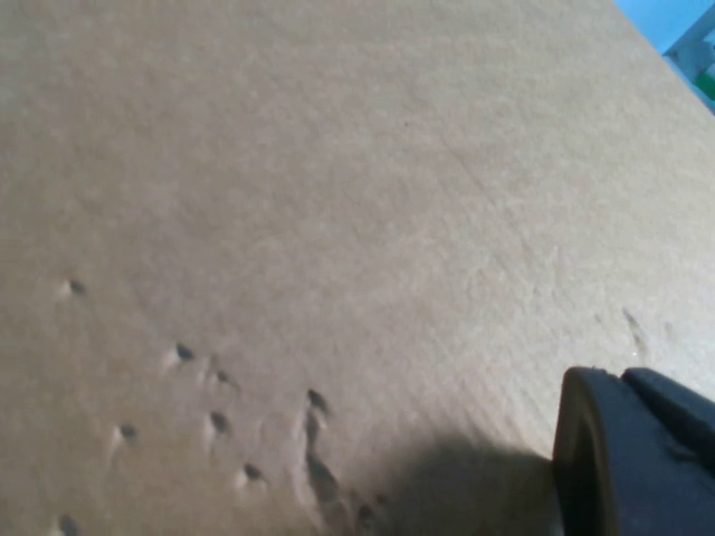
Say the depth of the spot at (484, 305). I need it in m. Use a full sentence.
The spot at (484, 305) appears at a camera distance of 0.136 m.
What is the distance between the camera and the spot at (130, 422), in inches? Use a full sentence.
The spot at (130, 422) lies at roughly 3.5 in from the camera.
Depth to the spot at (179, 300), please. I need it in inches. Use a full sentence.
Seen from the camera, the spot at (179, 300) lies at a depth of 4.1 in.
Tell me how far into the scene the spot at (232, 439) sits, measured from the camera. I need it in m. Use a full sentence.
Seen from the camera, the spot at (232, 439) lies at a depth of 0.095 m.
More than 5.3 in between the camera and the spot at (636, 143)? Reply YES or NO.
YES.
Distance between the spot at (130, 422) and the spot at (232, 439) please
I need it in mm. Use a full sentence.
A straight line from the spot at (130, 422) to the spot at (232, 439) would be 14 mm long.
